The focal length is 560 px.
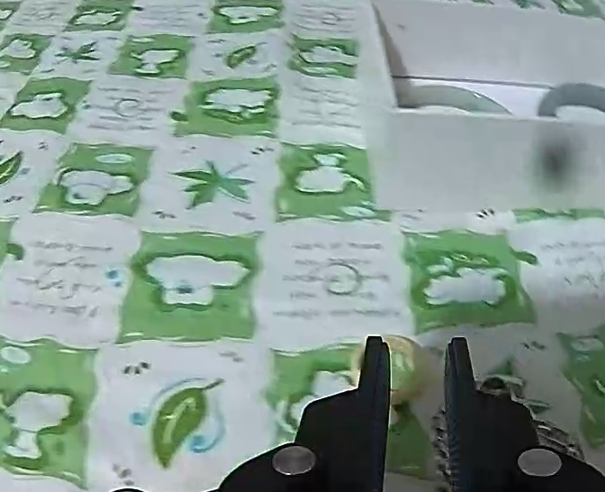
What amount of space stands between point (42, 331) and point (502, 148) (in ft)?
0.553

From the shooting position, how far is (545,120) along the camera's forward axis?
6.88 inches

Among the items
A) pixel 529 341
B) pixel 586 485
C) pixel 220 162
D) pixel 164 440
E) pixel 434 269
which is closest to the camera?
pixel 586 485

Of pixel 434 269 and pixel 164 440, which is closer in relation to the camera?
pixel 164 440

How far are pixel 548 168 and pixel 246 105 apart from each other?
5.26 inches

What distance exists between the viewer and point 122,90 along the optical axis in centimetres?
25.3

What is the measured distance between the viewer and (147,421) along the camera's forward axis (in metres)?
0.149

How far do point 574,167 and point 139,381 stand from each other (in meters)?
0.171

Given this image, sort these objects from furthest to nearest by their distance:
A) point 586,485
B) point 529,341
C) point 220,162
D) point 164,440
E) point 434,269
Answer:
point 220,162 → point 434,269 → point 529,341 → point 164,440 → point 586,485

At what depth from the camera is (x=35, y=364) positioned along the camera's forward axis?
0.158 metres

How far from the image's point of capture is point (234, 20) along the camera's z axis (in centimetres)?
30.3

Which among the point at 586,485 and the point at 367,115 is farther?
the point at 367,115

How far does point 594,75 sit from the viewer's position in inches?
10.16

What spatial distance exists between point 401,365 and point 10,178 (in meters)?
0.173

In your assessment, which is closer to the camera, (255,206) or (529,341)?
(529,341)

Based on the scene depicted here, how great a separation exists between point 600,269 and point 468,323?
0.062 metres

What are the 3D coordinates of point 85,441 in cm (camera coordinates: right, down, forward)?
(-6.4, 5.5, 14.3)

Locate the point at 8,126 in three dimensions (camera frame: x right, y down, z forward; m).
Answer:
(-0.143, -0.053, 0.234)

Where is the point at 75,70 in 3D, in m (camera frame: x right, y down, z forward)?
(-0.124, -0.088, 0.266)

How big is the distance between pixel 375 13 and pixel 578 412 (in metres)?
0.190

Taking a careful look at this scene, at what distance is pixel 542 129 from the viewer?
0.177 meters

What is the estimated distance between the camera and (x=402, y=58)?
0.842 feet

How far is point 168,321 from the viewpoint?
0.171 metres
